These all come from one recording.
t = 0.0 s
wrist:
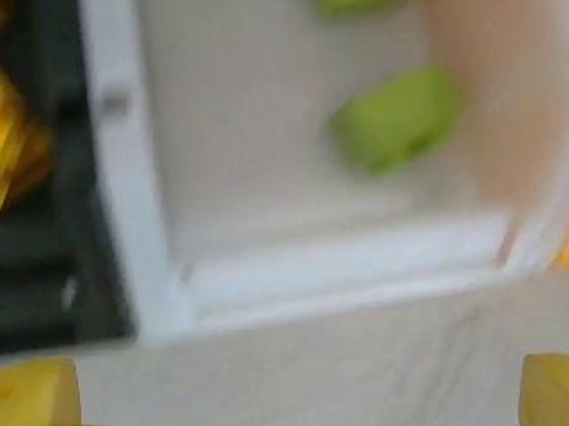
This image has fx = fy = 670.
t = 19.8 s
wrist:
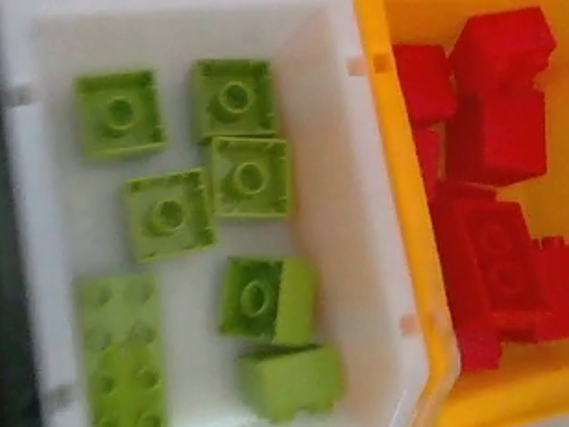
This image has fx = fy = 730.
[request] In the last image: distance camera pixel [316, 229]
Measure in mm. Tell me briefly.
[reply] The depth is 289 mm.
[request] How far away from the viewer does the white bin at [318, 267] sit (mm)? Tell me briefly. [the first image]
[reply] It's roughly 183 mm from the lens.
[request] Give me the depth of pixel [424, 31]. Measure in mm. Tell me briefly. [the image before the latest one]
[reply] Estimated at 232 mm.
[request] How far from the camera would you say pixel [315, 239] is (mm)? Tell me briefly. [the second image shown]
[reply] Around 290 mm.
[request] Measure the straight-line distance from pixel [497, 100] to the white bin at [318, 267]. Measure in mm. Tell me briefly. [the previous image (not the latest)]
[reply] Roughly 72 mm in a straight line.
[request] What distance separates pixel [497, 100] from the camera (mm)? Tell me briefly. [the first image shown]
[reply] It's 193 mm away.
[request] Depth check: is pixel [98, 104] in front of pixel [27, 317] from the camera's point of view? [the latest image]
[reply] No.
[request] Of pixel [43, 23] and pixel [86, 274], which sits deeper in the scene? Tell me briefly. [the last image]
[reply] Pixel [86, 274] is deeper.
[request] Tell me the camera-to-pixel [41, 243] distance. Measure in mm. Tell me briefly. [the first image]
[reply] Estimated at 213 mm.
